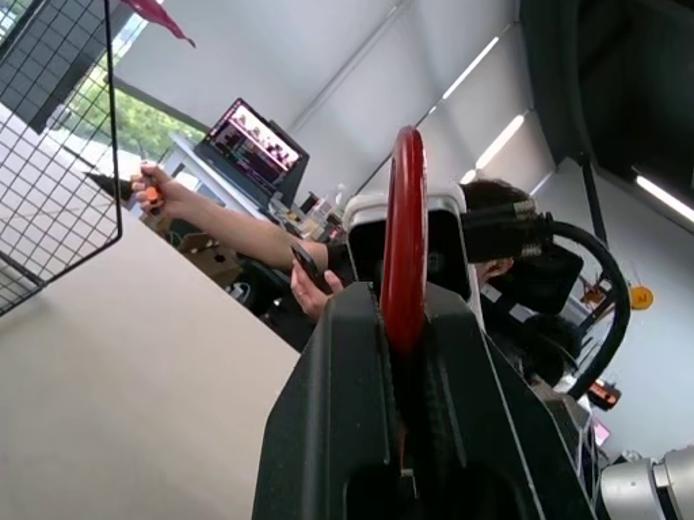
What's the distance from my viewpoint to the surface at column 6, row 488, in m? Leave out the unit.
0.244
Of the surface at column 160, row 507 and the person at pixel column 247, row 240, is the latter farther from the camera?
yep
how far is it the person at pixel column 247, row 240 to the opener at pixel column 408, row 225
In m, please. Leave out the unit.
0.990
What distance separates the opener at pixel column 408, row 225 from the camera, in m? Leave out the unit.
0.074
